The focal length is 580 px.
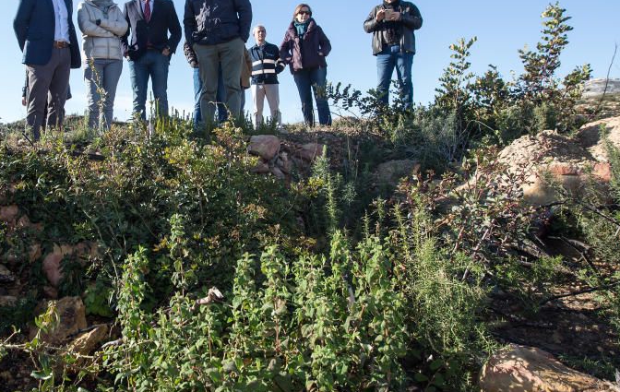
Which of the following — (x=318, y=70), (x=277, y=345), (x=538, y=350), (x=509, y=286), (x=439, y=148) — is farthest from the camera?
(x=318, y=70)

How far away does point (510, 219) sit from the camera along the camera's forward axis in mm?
3544

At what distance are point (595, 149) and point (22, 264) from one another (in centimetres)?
451

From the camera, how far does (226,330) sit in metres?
3.00

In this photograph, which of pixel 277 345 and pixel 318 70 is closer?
pixel 277 345

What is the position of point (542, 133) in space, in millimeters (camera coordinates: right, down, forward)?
(1973, -539, 5131)

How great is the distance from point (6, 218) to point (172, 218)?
1440 mm

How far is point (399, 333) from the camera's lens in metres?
2.51

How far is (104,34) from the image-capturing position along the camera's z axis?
5.98 metres

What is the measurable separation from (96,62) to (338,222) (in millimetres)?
3417

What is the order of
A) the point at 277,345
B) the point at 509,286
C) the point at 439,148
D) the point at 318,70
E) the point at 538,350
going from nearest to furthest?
the point at 277,345 < the point at 538,350 < the point at 509,286 < the point at 439,148 < the point at 318,70

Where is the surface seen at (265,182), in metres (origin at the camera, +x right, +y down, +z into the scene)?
(-0.32, -0.10, 4.10)

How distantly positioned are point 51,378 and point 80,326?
3.36 ft

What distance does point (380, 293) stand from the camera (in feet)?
8.41

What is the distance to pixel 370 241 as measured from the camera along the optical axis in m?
2.88

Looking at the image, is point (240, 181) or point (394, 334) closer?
point (394, 334)

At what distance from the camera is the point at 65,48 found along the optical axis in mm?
5643

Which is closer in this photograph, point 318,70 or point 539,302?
point 539,302

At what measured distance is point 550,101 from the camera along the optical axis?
6220 mm

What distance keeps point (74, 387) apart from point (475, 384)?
1845mm

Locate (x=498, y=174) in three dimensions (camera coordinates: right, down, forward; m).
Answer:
(1.19, -0.14, 3.80)

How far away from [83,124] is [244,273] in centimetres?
317

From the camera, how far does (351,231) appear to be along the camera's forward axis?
4.34 meters
